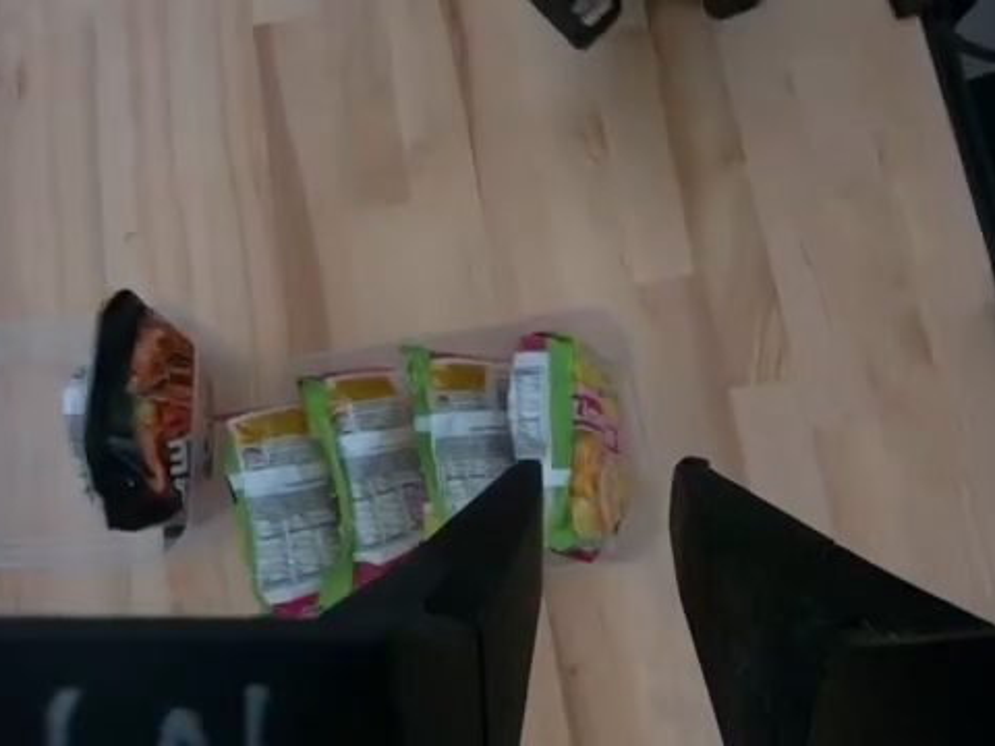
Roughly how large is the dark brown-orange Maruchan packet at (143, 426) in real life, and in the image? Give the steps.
Physical size ≈ 10.6 cm
Edge pixels: (137, 528), (152, 309)
Apparent size = √((152 - 137)² + (528 - 309)²) = 220 px
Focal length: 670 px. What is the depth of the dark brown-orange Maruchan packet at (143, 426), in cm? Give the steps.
Distance from the camera = focal length · physical size / apparent size = 670 · 10.6 / 220 = 32.3 cm
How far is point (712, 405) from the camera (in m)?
0.448
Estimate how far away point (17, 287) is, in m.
0.440
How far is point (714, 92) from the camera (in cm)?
48.6
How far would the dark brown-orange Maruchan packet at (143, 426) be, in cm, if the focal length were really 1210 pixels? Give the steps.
Distance from the camera = focal length · physical size / apparent size = 1210 · 10.6 / 220 = 58.3 cm
